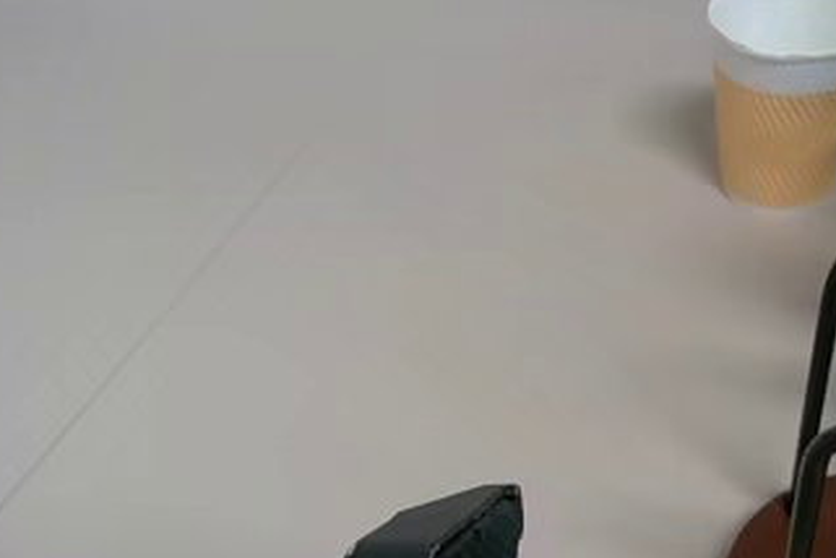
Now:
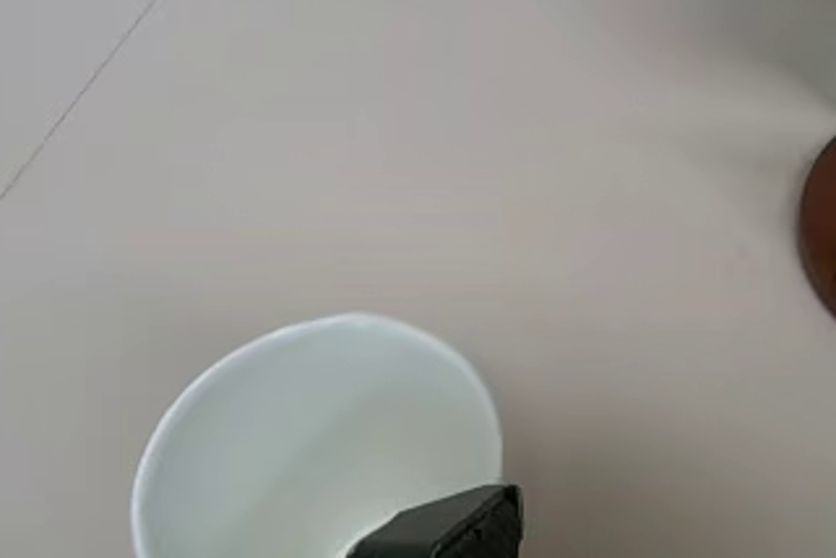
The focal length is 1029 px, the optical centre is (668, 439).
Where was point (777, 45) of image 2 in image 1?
[686, 432]
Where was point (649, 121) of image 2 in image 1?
[566, 513]
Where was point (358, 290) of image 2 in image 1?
out of view
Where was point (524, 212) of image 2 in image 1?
out of view
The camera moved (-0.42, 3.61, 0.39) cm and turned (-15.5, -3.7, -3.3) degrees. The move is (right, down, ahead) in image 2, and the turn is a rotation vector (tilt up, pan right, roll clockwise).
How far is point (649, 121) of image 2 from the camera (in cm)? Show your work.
Same point in image 1: (566, 513)
Lens distortion: small
With the camera's turn undone = (566, 513) rotated by (15.5, 3.7, 3.3) degrees = (636, 228)
Shift in y = 228 − 121 = 107 px
Pixels from centre = 228 − 439 = -211 px
Depth = (focal length × move down − pixels from centre × move ahead) ÷ shift = (1029 × 3.61 − (-211) × 0.39) ÷ 107 = (3714.69 − (-82.29)) ÷ 107 = 3796.98 ÷ 107 = 35.5 cm
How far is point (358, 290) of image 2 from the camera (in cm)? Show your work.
Same point in image 1: out of view, so can't triangulate
Depth by eye ≈ 32.7 cm
